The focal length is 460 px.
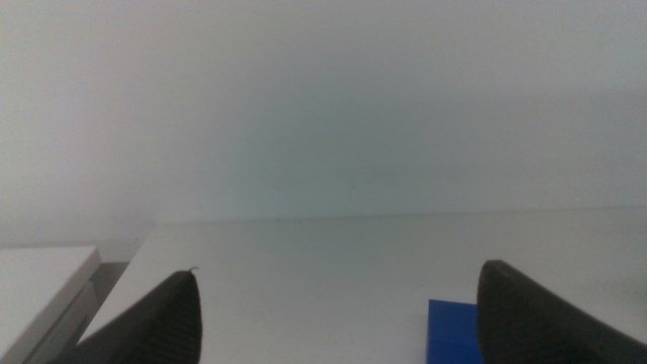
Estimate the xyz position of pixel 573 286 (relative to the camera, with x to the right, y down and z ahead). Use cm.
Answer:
(26.8, 11.2, 49.2)

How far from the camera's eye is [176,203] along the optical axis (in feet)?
2.097

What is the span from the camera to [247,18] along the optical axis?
551mm

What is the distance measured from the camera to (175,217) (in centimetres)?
64.7

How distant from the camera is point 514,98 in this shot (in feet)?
1.967

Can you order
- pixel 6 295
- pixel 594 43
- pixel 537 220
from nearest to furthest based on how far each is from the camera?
1. pixel 6 295
2. pixel 594 43
3. pixel 537 220

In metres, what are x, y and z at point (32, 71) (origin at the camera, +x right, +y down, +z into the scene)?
(-0.356, -0.136, 0.564)

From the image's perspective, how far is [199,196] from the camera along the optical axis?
2.088 feet

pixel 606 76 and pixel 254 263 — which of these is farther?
pixel 606 76

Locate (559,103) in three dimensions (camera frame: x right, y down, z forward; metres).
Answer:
(0.310, -0.103, 0.604)

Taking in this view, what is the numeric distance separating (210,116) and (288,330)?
298mm

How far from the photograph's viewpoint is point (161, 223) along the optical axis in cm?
65.1

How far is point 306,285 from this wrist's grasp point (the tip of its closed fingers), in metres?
0.394

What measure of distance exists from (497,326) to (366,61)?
504mm

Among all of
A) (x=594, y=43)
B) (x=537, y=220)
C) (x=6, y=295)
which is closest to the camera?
(x=6, y=295)

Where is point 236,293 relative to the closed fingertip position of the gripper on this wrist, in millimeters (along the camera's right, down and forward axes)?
(-97, 89, 373)

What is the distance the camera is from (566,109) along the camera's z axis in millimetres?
608

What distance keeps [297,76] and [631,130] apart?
0.456 meters

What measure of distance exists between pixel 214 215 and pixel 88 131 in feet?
0.640

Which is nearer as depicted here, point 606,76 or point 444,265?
point 444,265

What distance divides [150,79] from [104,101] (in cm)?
6.6

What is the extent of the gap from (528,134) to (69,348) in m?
0.610

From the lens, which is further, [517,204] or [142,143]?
[517,204]

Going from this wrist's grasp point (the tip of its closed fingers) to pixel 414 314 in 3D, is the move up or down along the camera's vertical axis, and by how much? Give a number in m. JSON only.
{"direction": "down", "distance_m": 0.100}

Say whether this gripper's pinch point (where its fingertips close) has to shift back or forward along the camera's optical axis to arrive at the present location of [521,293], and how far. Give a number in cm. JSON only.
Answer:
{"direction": "back", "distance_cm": 2.4}

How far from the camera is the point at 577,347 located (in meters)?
0.076

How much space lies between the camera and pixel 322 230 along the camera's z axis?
2.054 feet
